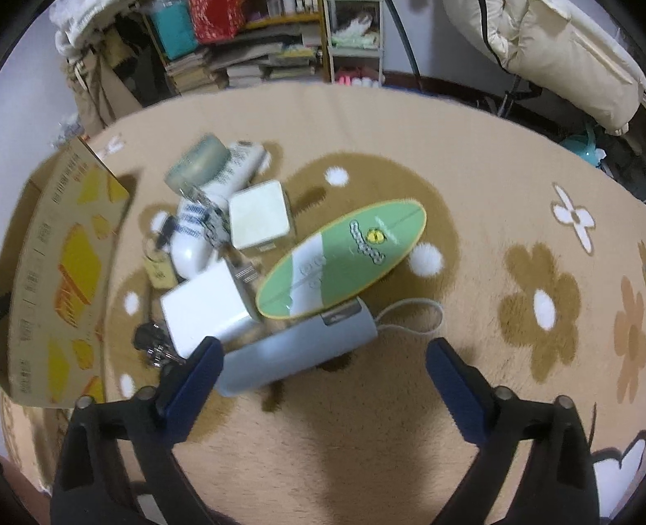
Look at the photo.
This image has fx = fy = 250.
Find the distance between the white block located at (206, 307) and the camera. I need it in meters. 0.157 m.
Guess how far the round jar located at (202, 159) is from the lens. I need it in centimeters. 17.8 cm.
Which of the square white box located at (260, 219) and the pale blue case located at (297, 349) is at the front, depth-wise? The pale blue case.
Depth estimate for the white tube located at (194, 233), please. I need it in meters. 0.173 m.
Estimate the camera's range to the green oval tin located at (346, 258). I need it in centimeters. 18.0 cm.
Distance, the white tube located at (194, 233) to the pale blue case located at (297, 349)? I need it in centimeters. 11.3 cm.
